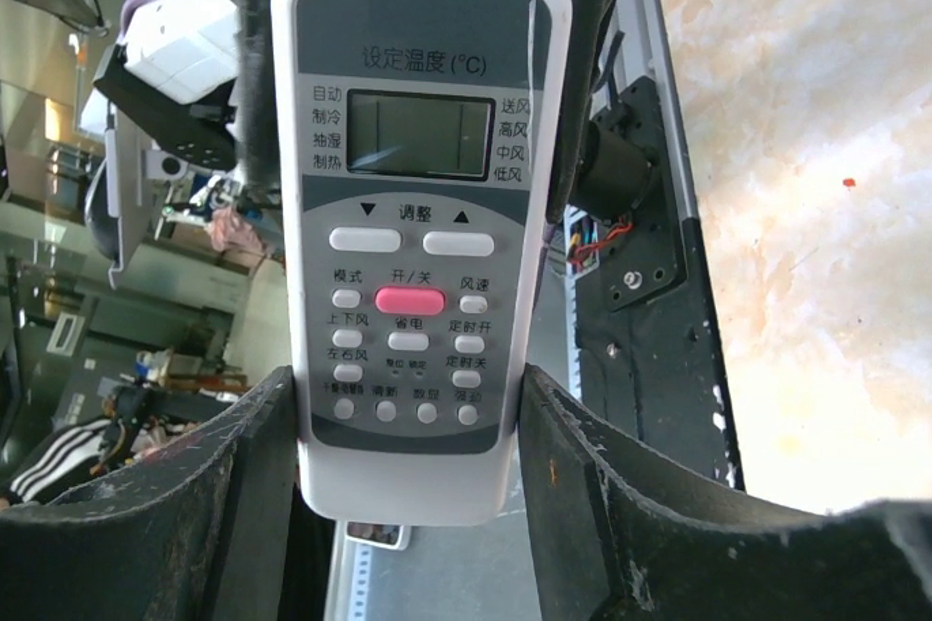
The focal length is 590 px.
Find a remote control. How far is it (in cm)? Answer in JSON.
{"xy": [418, 49], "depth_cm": 10.5}
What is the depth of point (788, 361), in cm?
32.4
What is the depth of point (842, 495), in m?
0.281
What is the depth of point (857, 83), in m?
0.333
